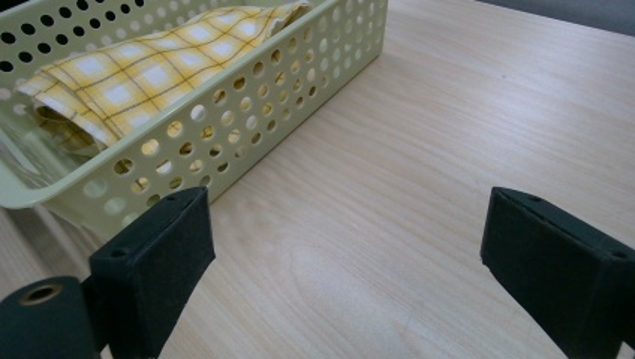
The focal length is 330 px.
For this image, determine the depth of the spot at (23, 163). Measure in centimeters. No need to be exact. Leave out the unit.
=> 19
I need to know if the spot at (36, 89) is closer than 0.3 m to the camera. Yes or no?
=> yes
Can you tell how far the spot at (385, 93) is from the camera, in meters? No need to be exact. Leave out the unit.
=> 0.27
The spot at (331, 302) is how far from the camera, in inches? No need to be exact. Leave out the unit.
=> 7
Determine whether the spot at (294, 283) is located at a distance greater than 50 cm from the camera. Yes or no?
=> no
